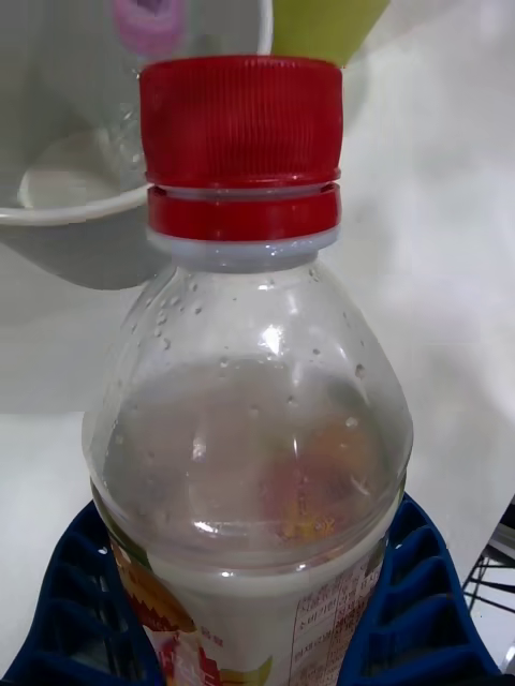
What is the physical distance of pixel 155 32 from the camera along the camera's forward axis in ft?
0.642

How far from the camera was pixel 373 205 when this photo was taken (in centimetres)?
44.8

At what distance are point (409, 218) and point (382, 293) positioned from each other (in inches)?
3.61

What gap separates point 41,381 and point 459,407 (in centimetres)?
41.0

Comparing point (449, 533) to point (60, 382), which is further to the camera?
point (449, 533)

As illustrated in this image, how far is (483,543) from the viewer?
42.9 centimetres

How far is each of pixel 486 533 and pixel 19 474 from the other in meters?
0.452

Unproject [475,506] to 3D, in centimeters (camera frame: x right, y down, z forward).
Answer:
(22.7, 16.7, 43.2)

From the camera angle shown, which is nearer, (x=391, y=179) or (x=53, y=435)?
(x=53, y=435)

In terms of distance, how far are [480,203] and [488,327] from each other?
143mm

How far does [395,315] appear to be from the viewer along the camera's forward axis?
43.9cm

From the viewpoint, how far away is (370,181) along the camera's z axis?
1.476ft

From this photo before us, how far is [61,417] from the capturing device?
0.365 m

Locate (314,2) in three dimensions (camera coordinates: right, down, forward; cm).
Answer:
(4.8, -27.9, 33.9)

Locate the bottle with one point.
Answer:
[252, 429]

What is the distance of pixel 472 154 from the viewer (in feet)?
1.576

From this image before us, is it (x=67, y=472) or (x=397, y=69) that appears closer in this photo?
(x=67, y=472)

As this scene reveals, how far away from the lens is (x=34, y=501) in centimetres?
35.4
